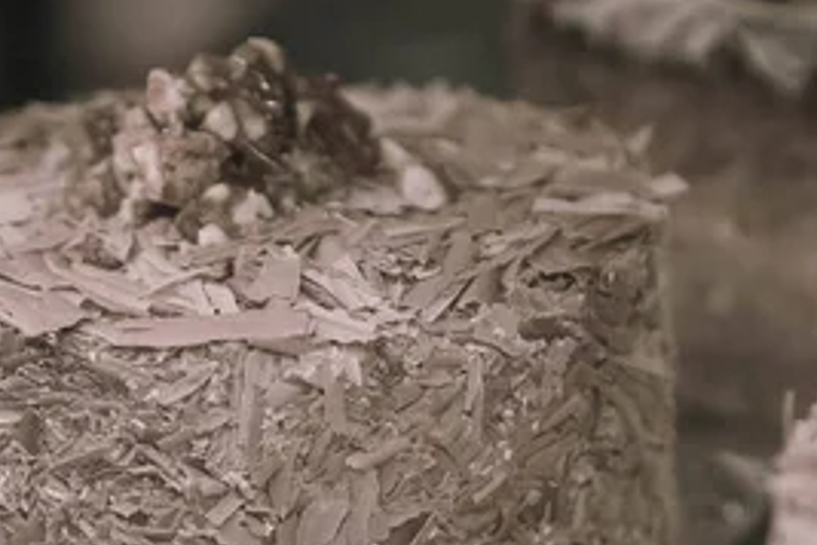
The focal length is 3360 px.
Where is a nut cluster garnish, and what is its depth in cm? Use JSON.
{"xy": [237, 148], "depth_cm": 73.5}
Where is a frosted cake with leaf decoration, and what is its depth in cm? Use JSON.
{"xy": [252, 430], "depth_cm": 68.5}
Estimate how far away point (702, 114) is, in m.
0.869
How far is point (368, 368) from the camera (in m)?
0.685
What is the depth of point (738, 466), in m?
0.856
